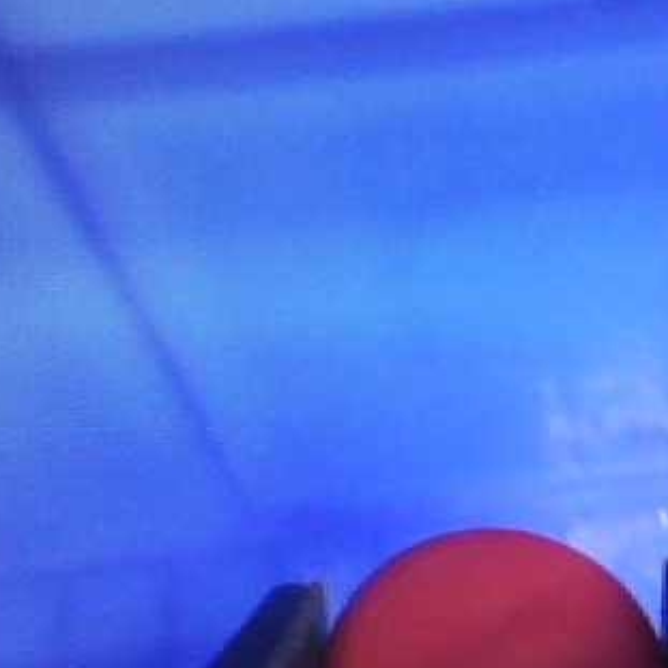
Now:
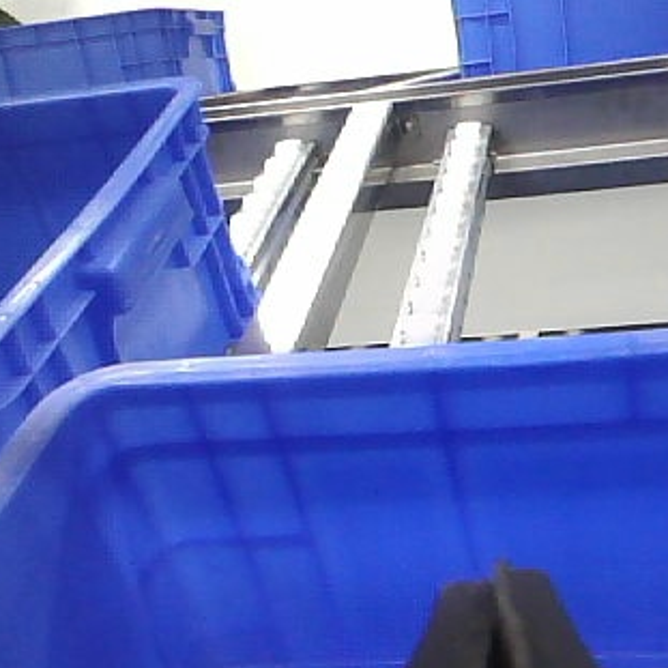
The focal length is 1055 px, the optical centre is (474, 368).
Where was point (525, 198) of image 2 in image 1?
out of view
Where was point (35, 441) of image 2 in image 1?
out of view
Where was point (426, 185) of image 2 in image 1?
out of view
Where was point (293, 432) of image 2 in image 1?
out of view
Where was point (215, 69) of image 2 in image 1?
out of view
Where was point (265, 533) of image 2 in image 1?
out of view
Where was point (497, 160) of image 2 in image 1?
out of view
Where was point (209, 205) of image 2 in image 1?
out of view
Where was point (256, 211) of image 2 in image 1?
out of view
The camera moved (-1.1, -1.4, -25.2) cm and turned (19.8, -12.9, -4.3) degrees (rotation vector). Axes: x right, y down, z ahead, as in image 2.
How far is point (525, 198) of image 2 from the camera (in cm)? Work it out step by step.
Match in image 1: out of view, so can't triangulate
Depth: about 103.7 cm
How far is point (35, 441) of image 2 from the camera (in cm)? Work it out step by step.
Match in image 1: out of view, so can't triangulate
Depth: about 37.1 cm
